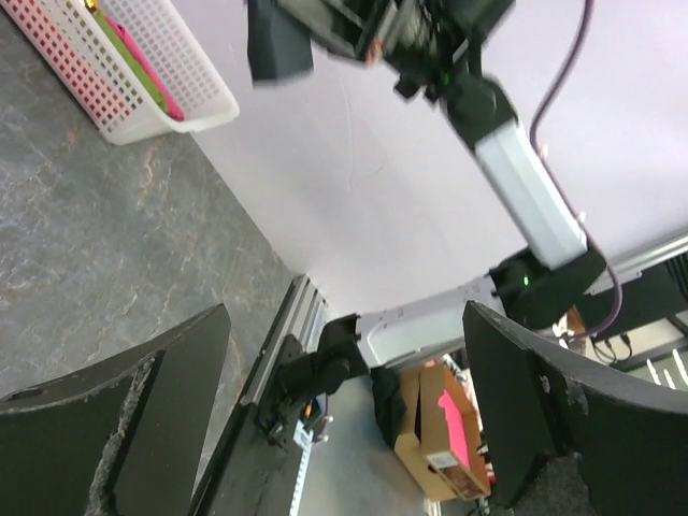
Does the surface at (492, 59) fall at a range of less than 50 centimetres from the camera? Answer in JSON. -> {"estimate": false}
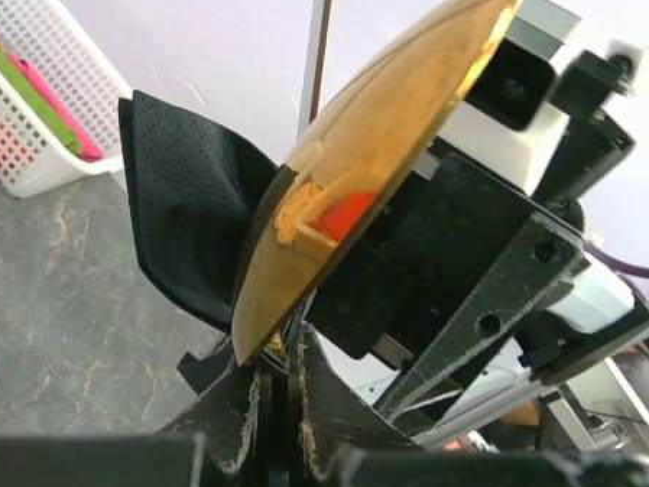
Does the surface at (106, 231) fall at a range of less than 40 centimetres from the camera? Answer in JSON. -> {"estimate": false}
